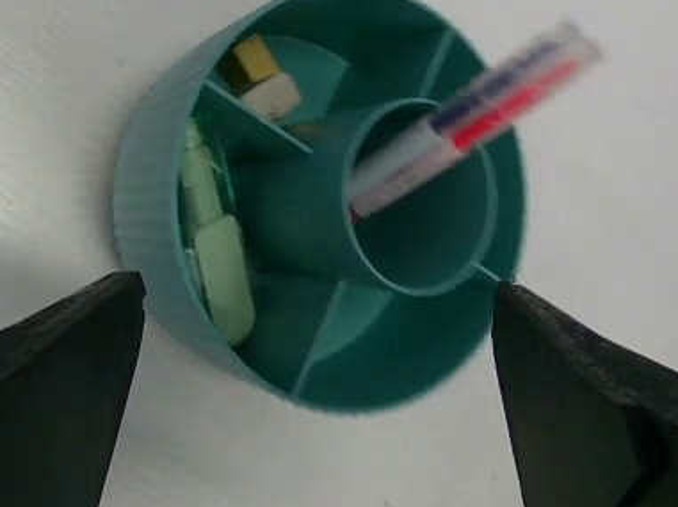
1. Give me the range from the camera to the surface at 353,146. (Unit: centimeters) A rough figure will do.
Roughly 21 cm.
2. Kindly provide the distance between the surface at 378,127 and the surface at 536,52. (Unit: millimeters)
Roughly 56 mm.
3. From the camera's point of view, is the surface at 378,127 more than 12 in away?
No.
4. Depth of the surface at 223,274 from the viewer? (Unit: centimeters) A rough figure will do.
Roughly 24 cm.
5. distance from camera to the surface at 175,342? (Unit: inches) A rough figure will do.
Roughly 12 in.
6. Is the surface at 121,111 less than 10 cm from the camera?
No.
